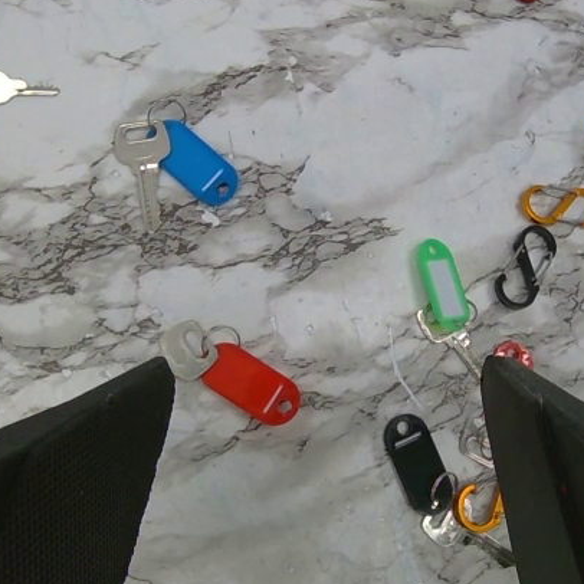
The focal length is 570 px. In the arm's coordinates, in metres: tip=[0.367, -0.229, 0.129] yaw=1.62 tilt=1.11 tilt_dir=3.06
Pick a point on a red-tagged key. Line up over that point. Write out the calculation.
Red-tagged key: at (239, 377)
Where the gripper would land: (276, 392)
Error right in the image ≈ -0.016 m
Error up in the image ≈ 0.007 m
Image right, in the arm's axes = (cos(yaw), sin(yaw)) = (cos(1.62), sin(1.62)) = (-0.049, 0.999)
Image up, in the arm's axes = (-sin(yaw), cos(yaw)) = (-0.999, -0.049)
Move = error right · image right + error up · image up = -0.016 · (-0.049, 0.999) + 0.007 · (-0.999, -0.049) = (-0.006, -0.016) m
Target = tip + move = (0.367, -0.229) + (-0.006, -0.016) = (0.361, -0.245) m
Length of the move = √((-0.006)² + (-0.016)²) = 0.017 m
Lined up to begin with (within 0.02 m)? 0.017 < 0.02, so yes
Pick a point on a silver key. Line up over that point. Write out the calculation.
Silver key: at (143, 154)
Where the gripper would land: (276, 392)
Error right in the image ≈ -0.063 m
Error up in the image ≈ 0.107 m
Image right, in the arm's axes = (cos(yaw), sin(yaw)) = (cos(1.62), sin(1.62)) = (-0.049, 0.999)
Image up, in the arm's axes = (-sin(yaw), cos(yaw)) = (-0.999, -0.049)
Move = error right · image right + error up · image up = -0.063 · (-0.049, 0.999) + 0.107 · (-0.999, -0.049) = (-0.104, -0.068) m
Target = tip + move = (0.367, -0.229) + (-0.104, -0.068) = (0.263, -0.297) m
Length of the move = √((-0.104)² + (-0.068)²) = 0.124 m
Lined up to begin with (within 0.02 m)? 0.124 ≥ 0.02, so no
